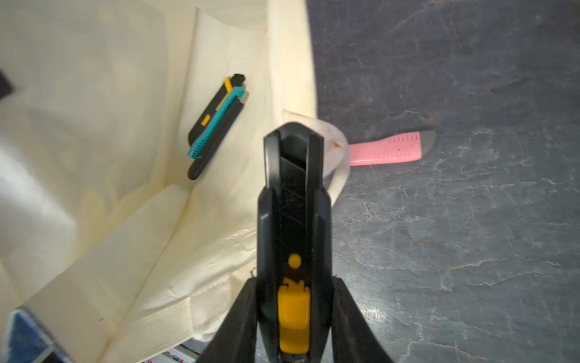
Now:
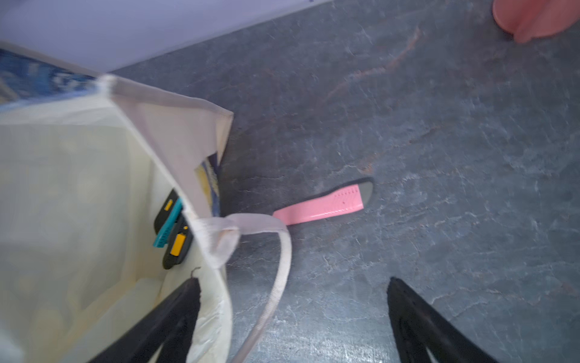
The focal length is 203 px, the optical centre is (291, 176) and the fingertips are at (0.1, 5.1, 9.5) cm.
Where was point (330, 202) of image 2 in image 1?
[382, 147]
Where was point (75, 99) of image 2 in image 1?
out of view
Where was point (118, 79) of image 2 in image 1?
out of view
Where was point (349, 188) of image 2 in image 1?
[408, 134]
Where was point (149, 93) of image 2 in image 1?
out of view
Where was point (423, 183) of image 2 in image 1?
[497, 140]
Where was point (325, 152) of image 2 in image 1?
[383, 93]
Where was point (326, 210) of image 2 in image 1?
[376, 156]
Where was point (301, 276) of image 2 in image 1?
[336, 219]
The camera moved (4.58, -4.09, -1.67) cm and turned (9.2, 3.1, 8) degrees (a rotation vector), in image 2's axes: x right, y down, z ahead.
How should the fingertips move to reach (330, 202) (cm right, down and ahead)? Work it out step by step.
Match in image 1: (382, 147)
Lens distortion: small
Without the rotation = (382, 147) rotated by (-9.2, -3.1, -8) degrees = (365, 169)
Shift in x = 365 - 330 = 35 px
Pixels from centre = 365 - 291 = 74 px
Depth = (focal length * move right - pixels from centre * move ahead) / shift = (203 * 4.58 - 74 * (-1.67)) / 35 = (929.74 - (-123.58)) / 35 = 1053.32 / 35 = 30.1 cm
Right of the camera: about 5.7 cm
Down from the camera: about 3.5 cm
Offset = (right, down, depth) - fingertips = (5.7, 3.5, 30.1) - (0.1, 5.1, 9.5) = (5.6, -1.6, 20.6) cm
Between the fingers? no
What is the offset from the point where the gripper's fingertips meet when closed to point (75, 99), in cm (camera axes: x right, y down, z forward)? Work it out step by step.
Match in image 1: out of view, so can't triangulate
Estimated depth: about 10.7 cm
Right of the camera: about -11.4 cm
Down from the camera: about -3.8 cm
Offset = (right, down, depth) - fingertips = (-11.4, -3.8, 10.7) - (0.1, 5.1, 9.5) = (-11.5, -8.9, 1.2) cm
Between the fingers? no
